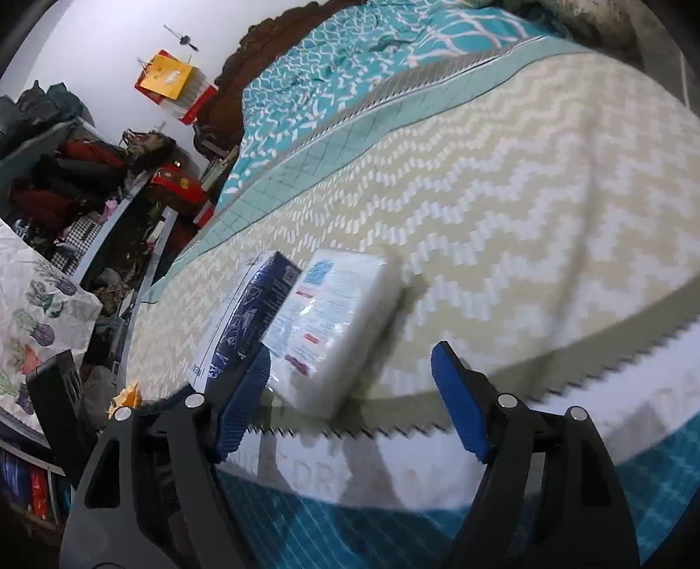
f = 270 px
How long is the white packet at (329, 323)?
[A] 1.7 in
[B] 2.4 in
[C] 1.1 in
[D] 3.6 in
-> [D] 3.6 in
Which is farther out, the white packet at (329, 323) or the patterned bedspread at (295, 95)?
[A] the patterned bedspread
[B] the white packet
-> [A] the patterned bedspread
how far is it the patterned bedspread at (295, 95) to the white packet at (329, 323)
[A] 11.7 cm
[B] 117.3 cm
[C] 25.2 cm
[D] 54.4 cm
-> [B] 117.3 cm
